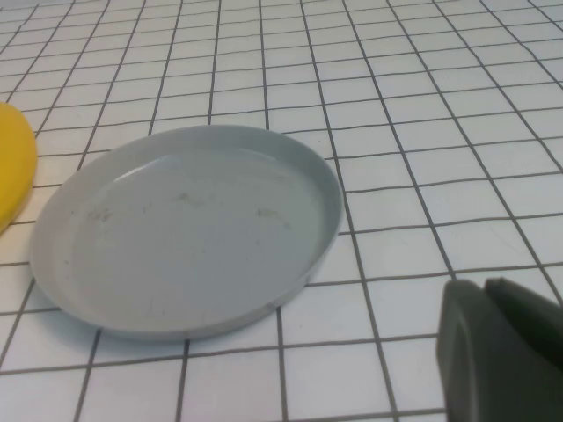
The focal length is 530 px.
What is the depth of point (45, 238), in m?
0.325
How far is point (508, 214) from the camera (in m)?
0.323
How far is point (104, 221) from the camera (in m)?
0.349
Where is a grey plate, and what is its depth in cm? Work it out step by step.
Location: (194, 229)
Edges: (33, 232), (337, 232)
Size in the image = 337 - 33 = 304 px
Physical size ~ 18.2 cm
Depth = focal length * physical size / size in the image = 530 * 18.2 / 304 = 31.7 cm
